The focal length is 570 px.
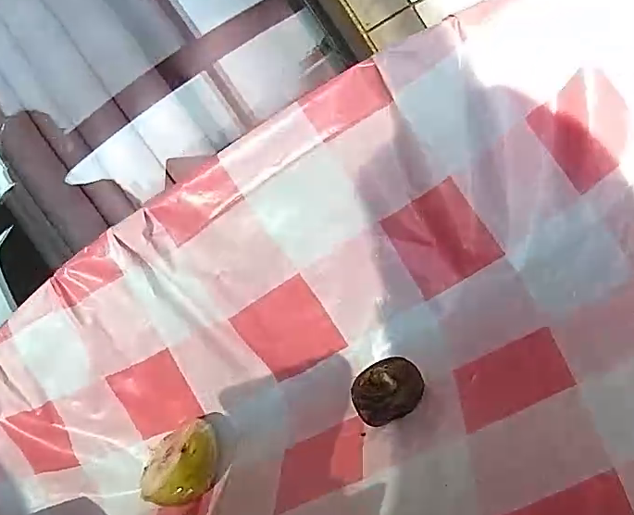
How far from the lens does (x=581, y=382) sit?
0.233 meters

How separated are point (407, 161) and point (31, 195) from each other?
0.514 m

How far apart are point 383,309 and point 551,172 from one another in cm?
12.9

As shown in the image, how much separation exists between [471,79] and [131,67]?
456 mm

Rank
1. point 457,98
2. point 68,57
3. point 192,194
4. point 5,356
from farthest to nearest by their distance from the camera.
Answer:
1. point 68,57
2. point 5,356
3. point 192,194
4. point 457,98

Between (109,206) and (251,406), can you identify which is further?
(109,206)

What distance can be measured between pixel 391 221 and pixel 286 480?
16.0 centimetres

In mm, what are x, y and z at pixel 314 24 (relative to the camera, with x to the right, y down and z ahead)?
(-7, -238, 549)

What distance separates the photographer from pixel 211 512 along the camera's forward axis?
31.8 cm

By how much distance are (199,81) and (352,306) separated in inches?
15.65

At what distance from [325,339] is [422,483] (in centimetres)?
13.4

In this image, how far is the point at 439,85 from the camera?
1.014ft

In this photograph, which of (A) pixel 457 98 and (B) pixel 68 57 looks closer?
(A) pixel 457 98

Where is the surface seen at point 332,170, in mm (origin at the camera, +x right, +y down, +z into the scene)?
(9, -51, 332)

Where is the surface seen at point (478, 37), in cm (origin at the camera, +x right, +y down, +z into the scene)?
(8.6, -12.8, 29.9)

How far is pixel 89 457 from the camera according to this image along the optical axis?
386 millimetres

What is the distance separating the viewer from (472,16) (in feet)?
0.980

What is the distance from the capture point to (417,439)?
267mm

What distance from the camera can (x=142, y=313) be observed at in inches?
14.21

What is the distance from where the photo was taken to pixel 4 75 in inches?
24.05

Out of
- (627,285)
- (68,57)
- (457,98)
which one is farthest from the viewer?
(68,57)

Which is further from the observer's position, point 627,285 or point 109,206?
point 109,206

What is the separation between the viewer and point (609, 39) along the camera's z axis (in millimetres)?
273
